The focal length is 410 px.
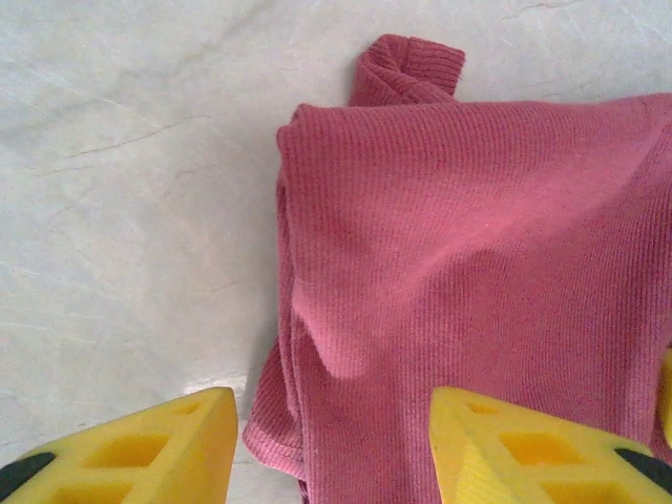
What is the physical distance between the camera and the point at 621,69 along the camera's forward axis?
0.543 feet

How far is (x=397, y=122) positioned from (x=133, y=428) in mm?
90

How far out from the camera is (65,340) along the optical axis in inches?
5.36

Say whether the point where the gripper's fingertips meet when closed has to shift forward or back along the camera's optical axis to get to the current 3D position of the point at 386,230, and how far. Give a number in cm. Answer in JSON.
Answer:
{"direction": "forward", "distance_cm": 2.4}

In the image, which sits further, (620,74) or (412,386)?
(620,74)

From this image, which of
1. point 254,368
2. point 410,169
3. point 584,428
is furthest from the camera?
point 254,368

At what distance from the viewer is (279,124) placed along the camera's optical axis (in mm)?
137

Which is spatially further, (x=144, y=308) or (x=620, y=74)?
(x=620, y=74)

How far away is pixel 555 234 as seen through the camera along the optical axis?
153 mm

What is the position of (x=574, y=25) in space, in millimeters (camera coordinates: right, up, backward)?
(93, 87, -155)

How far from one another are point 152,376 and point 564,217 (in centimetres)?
15.9

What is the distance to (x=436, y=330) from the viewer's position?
14.0 centimetres

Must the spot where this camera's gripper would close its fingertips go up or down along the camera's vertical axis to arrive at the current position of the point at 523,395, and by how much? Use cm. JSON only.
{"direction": "down", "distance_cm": 2.2}

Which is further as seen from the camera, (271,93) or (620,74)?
(620,74)

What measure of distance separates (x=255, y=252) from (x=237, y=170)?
29mm

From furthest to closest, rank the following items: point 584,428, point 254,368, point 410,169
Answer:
1. point 254,368
2. point 410,169
3. point 584,428

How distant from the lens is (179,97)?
0.127 m

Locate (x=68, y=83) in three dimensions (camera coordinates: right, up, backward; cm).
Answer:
(-7.6, 4.9, -11.9)

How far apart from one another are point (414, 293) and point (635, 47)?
139 millimetres

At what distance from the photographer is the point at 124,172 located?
0.128m

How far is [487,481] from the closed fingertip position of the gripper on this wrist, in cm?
3.8

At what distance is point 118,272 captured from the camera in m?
0.135

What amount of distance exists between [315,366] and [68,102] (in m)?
0.110

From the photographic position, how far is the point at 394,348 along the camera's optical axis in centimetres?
13.9

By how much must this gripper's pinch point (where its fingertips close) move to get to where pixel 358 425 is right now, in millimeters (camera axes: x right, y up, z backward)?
(9, -24, -49)

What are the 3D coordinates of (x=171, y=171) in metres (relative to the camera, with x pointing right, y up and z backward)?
(-0.051, 0.026, -0.132)

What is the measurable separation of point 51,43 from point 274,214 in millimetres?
80
